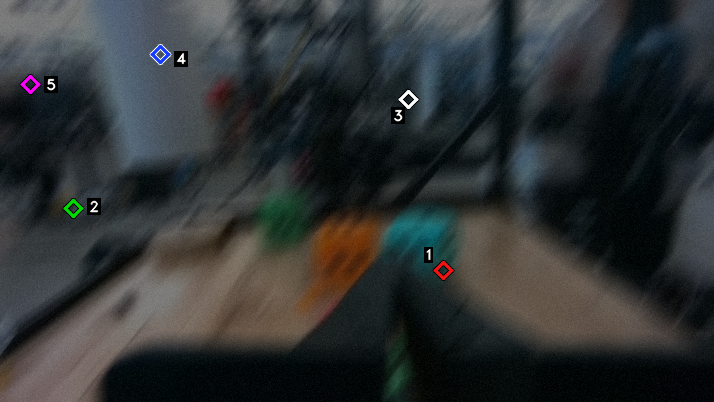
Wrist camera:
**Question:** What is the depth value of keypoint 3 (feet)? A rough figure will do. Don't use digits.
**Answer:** fifteen feet

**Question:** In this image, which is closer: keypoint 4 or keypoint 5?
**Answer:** keypoint 4

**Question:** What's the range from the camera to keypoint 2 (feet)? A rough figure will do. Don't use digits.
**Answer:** thirteen feet

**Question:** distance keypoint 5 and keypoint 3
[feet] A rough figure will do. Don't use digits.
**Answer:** thirteen feet

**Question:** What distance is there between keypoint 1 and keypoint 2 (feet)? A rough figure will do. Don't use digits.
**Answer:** sixteen feet

